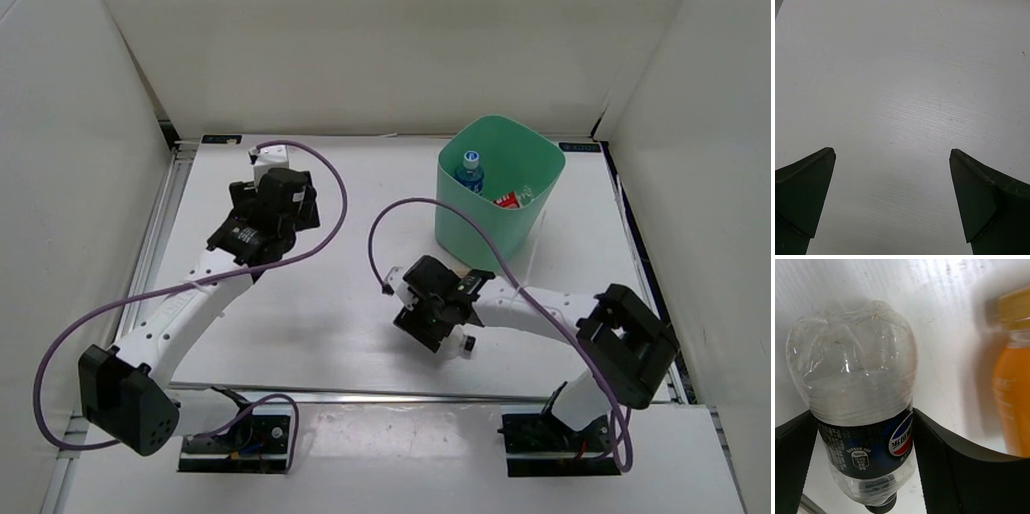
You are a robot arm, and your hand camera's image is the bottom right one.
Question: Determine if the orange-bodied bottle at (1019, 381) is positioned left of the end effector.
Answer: No

